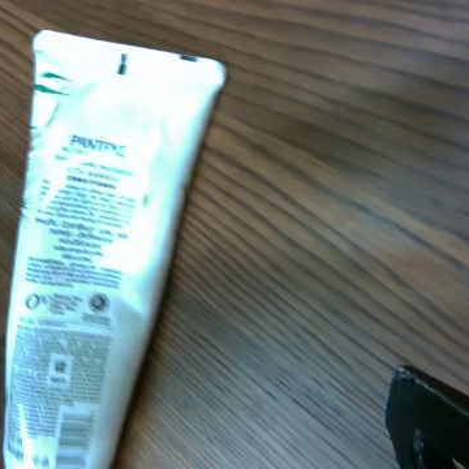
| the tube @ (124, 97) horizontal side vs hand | Left. |
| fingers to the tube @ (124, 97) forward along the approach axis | 9.9 cm. |
